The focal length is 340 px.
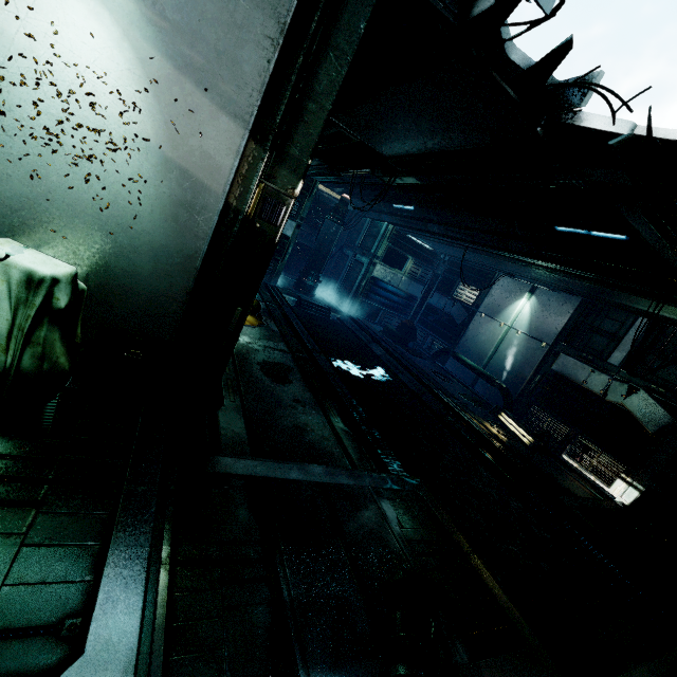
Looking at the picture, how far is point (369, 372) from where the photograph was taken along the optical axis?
1113 centimetres

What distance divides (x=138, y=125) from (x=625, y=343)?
38.3ft

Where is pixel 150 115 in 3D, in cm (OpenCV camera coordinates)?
(-119, -142, 215)

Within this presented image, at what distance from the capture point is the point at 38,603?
4.43 ft

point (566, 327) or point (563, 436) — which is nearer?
point (563, 436)

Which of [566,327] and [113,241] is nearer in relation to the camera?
[113,241]

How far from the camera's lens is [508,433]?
941cm

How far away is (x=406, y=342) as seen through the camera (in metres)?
14.2

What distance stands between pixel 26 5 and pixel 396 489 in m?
5.12

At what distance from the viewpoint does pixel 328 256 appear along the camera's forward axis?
1794cm

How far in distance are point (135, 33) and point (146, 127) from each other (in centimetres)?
48

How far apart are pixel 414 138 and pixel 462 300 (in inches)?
416

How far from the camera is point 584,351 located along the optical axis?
1008cm

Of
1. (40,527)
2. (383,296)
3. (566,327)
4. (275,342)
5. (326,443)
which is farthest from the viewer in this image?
(383,296)

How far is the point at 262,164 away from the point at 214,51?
0.68 m

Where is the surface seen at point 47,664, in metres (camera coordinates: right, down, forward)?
(-1.04, 1.17, 1.21)

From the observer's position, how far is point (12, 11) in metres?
1.79

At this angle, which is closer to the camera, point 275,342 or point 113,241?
point 113,241

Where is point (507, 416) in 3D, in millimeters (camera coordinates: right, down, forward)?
(4965, 2288, 9961)

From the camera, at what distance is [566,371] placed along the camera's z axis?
10.3 meters

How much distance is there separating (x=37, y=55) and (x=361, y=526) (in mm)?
4291

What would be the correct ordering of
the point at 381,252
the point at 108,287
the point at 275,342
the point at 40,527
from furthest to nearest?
the point at 381,252, the point at 275,342, the point at 108,287, the point at 40,527

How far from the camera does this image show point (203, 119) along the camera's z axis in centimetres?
226
